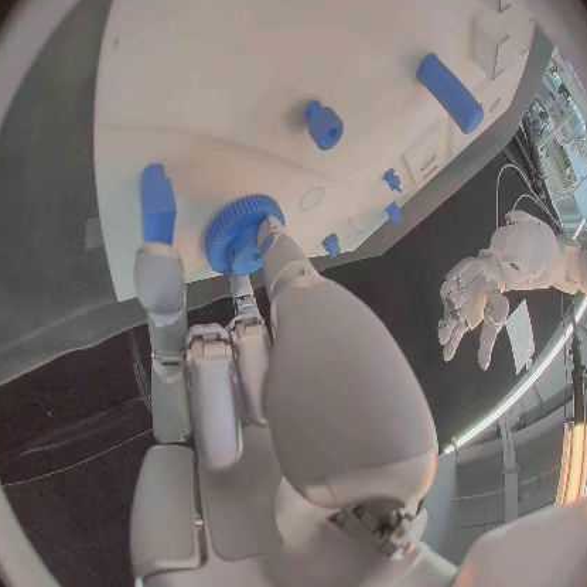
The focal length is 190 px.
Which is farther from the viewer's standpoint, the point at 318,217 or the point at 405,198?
the point at 405,198

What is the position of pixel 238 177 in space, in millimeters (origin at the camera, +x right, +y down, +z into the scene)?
(-30, -52, 96)

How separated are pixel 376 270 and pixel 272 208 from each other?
966mm

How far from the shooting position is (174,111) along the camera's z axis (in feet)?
0.15

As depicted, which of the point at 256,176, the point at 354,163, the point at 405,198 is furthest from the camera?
the point at 405,198

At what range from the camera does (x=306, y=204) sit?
159mm

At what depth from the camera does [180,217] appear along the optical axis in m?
0.09

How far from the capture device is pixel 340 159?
115 mm

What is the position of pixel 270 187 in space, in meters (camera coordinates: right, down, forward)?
(-0.015, -0.056, 0.119)

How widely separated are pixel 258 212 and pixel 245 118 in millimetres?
51

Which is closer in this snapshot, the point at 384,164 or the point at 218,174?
the point at 218,174

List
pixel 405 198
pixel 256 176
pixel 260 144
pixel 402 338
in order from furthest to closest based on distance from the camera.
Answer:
pixel 402 338 > pixel 405 198 > pixel 256 176 > pixel 260 144

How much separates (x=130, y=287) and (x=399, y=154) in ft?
0.84

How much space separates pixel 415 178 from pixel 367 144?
157 mm

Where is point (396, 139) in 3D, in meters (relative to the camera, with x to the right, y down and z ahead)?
(0.086, -0.105, 0.128)

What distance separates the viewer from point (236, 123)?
6.3cm

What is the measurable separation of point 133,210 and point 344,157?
128mm

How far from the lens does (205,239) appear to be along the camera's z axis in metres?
0.12

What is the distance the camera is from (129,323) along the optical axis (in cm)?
15.1

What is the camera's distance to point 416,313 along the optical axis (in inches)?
34.54

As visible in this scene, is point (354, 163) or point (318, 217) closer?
point (354, 163)

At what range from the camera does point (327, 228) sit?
22.8cm

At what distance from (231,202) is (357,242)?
0.30 m
